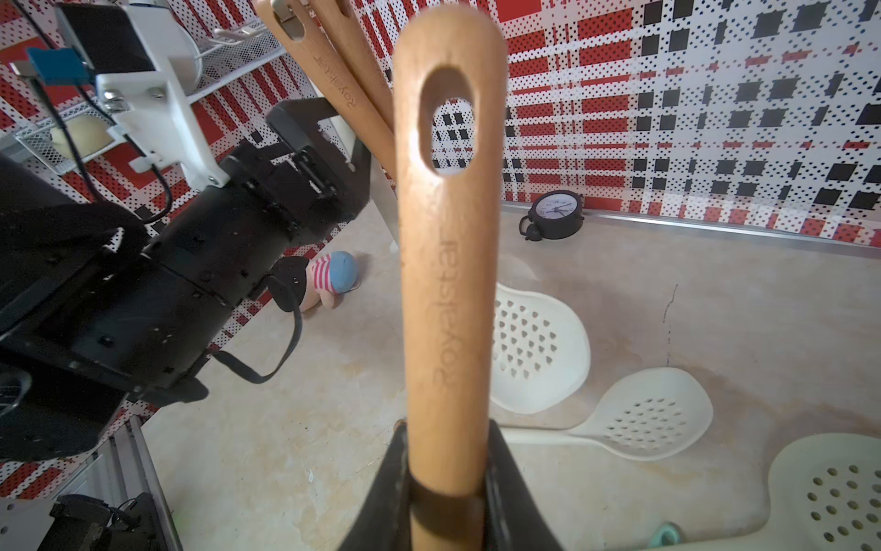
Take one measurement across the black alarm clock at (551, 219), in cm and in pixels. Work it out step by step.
Real size ≈ 8.8 cm
Endpoints: (549, 192), (553, 238)
Apparent size = √((553 - 549)² + (238 - 192)²) = 46 px
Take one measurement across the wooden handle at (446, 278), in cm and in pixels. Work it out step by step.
Real size ≈ 1.8 cm
Endpoints: (402, 278), (495, 278)
Apparent size = 495 - 402 = 93 px
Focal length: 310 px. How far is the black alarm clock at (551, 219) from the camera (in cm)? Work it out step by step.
Distance = focal length · real size / apparent size = 310 · 8.8 / 46 = 59.3 cm
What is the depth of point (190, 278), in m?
0.170
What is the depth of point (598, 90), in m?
0.472
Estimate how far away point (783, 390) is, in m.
0.314
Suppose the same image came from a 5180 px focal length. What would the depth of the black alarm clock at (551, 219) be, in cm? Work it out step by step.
Distance = focal length · real size / apparent size = 5180 · 8.8 / 46 = 991.0 cm
